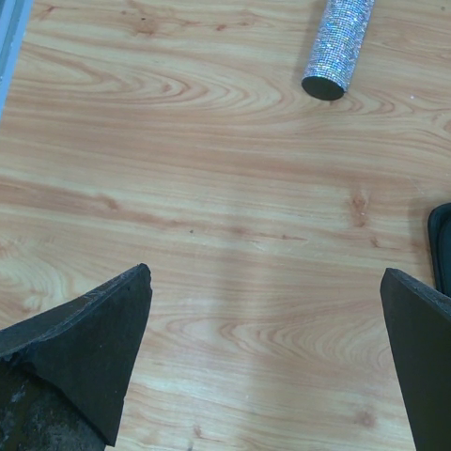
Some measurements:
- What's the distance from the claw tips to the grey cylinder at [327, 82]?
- Approximately 237 millimetres.
